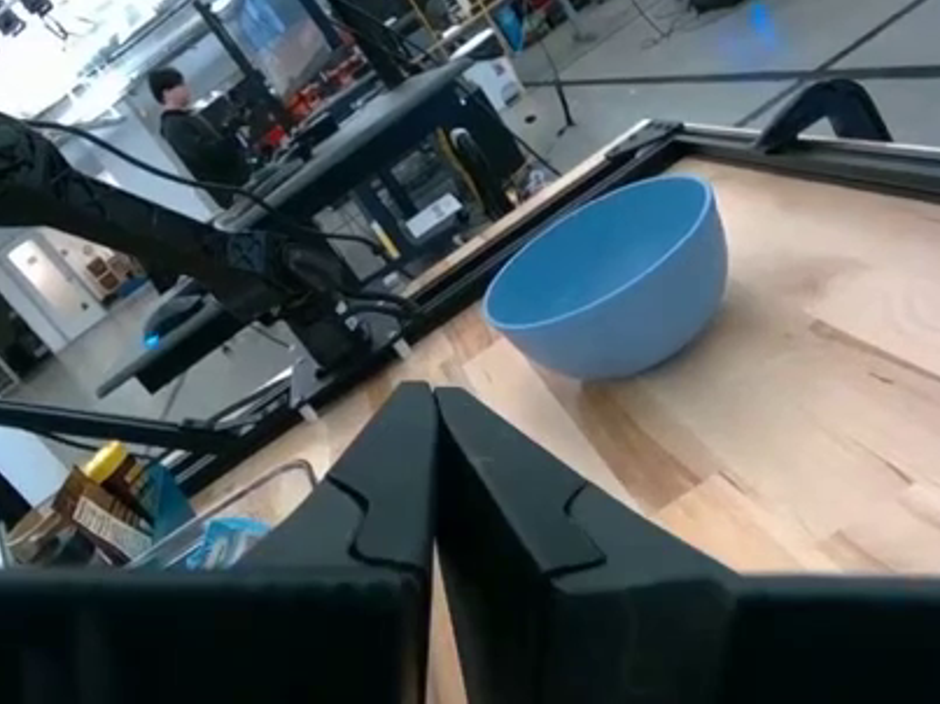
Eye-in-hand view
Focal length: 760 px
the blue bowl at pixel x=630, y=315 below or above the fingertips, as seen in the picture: above
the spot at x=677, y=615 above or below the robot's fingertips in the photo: below
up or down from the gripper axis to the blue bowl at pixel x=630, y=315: down
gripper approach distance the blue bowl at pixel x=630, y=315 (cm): 26.8
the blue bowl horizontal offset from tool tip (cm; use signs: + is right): +12.8
